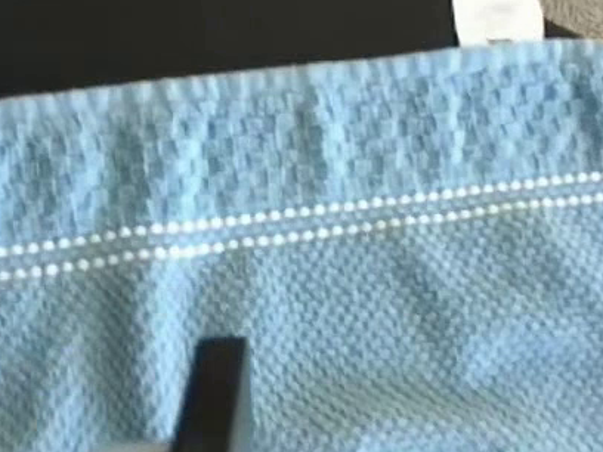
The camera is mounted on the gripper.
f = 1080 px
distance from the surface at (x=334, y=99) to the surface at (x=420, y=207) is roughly 51 millimeters
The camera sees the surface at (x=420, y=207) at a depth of 397 millimeters.
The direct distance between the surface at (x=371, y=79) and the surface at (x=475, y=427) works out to 134 millimeters.
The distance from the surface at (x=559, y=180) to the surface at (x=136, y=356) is 168 millimeters.
